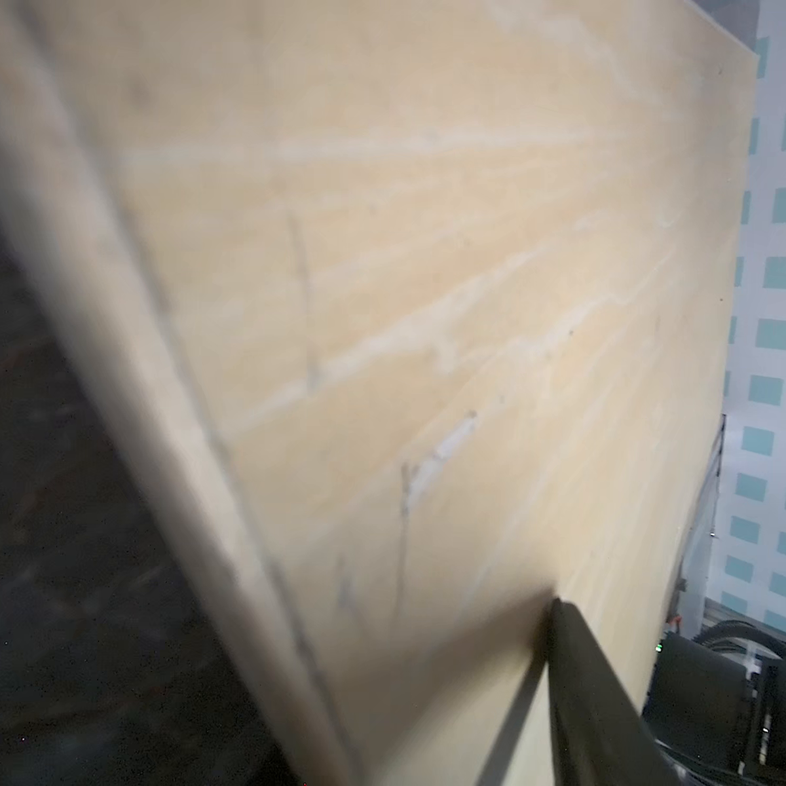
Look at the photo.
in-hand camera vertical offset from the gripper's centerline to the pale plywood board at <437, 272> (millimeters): up 76
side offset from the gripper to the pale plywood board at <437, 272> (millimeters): left 3
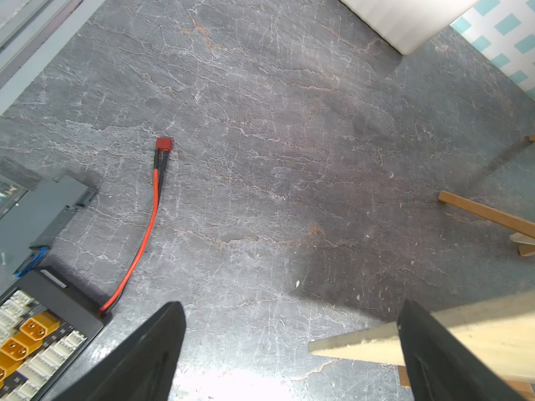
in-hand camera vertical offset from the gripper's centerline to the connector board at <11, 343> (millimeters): down 76
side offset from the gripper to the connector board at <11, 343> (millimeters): left 188
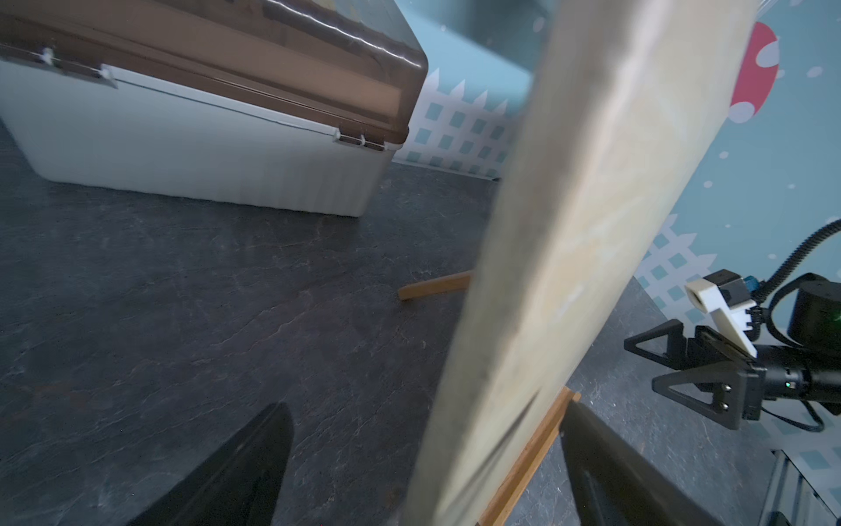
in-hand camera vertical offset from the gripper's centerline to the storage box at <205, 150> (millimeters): up 47
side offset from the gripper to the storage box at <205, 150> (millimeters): left 202
